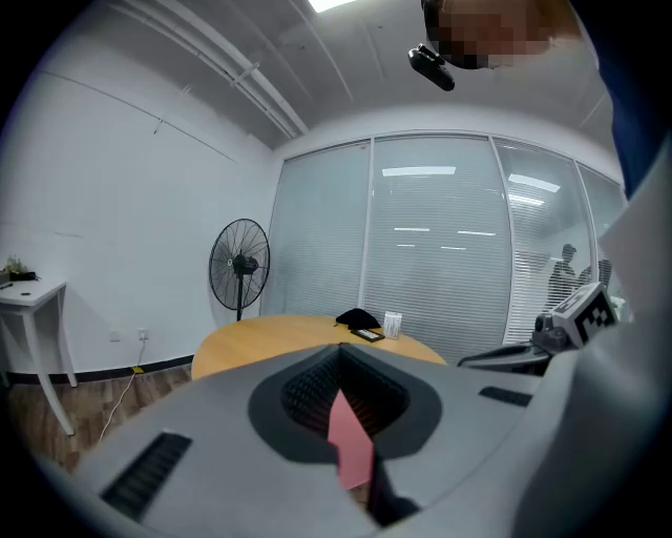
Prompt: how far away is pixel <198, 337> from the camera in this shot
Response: Looking through the camera, pixel <198, 337> is about 1.093 m away.

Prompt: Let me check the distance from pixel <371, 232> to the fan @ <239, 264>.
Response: The distance separating pixel <371, 232> and the fan @ <239, 264> is roughly 1.041 m.

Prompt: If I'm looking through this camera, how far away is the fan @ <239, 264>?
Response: Looking through the camera, the fan @ <239, 264> is about 1.141 m away.

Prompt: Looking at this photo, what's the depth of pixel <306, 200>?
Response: Pixel <306, 200> has a depth from the camera of 1.389 m.

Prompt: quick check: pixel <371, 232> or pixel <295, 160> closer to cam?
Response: In the depth comparison of pixel <371, 232> and pixel <295, 160>, the closer one is pixel <371, 232>.

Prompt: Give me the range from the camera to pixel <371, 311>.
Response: The distance from the camera to pixel <371, 311> is 1.092 m.

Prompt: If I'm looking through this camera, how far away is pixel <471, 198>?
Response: The camera is separated from pixel <471, 198> by 0.847 m.

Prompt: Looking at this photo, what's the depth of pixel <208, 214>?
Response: The scene depth at pixel <208, 214> is 1.119 m.

